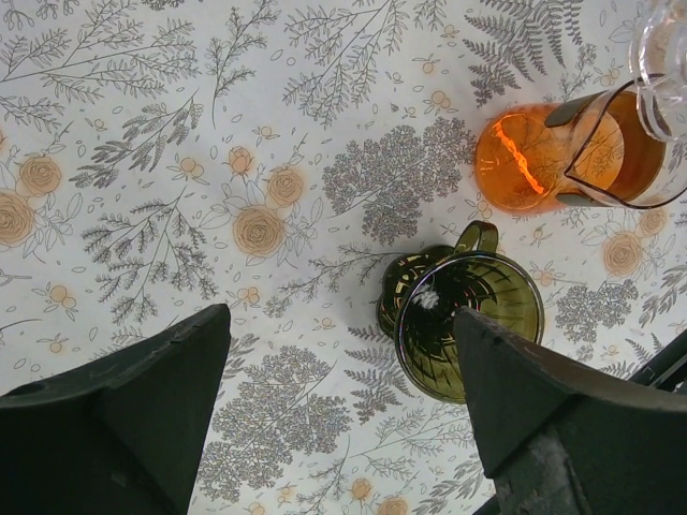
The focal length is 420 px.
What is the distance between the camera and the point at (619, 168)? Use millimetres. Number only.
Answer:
233
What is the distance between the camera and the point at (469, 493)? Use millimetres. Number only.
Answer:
395
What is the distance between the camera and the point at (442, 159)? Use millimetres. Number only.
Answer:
342
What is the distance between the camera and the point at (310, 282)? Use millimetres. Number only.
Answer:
342
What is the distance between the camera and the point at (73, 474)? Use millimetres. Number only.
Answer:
65
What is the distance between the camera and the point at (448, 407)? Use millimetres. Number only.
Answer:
378
